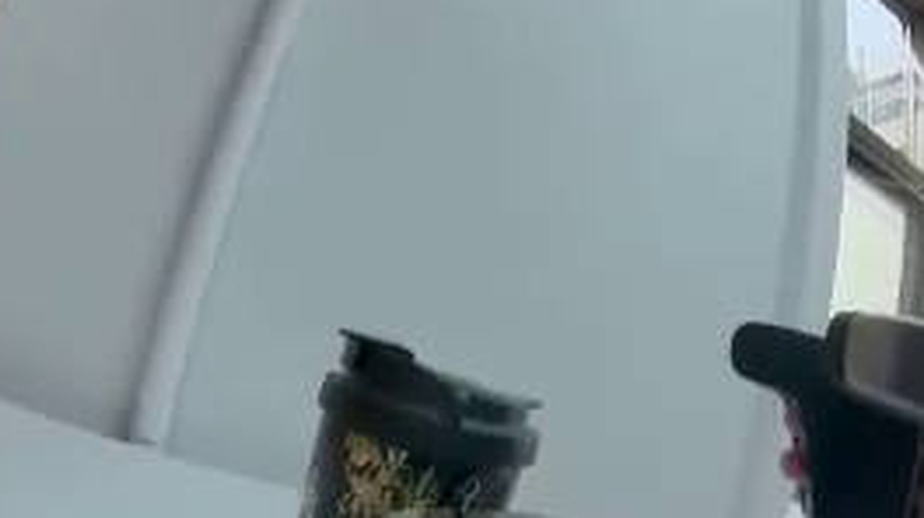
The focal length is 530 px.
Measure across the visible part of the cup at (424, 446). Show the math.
True size ≈ 7.8 cm
Edges: (317, 429), (531, 464)
Apparent size = √((531 - 317)² + (464 - 429)²) = 217 px
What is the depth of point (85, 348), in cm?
54.0
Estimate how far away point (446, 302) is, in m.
0.661
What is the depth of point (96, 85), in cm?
56.2
